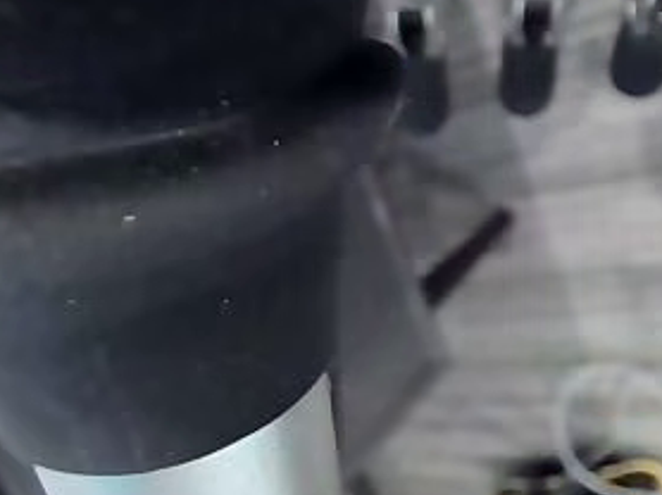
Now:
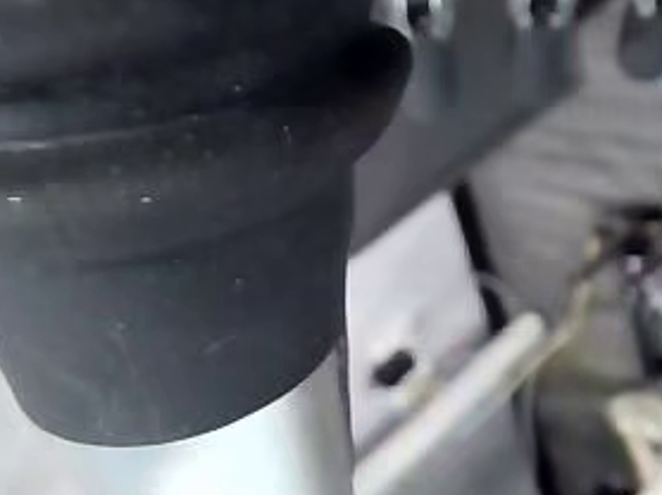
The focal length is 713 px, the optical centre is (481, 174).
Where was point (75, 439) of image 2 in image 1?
on the gripper
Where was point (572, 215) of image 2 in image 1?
[472, 481]
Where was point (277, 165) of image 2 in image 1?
on the gripper
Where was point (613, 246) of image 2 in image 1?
out of view
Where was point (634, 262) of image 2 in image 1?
out of view
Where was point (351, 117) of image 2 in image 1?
on the gripper
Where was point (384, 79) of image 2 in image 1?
on the gripper
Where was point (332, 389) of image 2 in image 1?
on the gripper
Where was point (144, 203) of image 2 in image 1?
on the gripper
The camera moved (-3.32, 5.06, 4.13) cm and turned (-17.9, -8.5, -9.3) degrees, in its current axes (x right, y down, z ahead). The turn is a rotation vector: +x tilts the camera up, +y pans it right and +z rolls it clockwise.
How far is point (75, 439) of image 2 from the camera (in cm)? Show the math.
Same point in image 1: it moves with the camera, so can't triangulate
Depth by eye: about 6.6 cm
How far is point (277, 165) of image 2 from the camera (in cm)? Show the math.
Same point in image 1: it moves with the camera, so can't triangulate
Depth by eye: about 5.7 cm
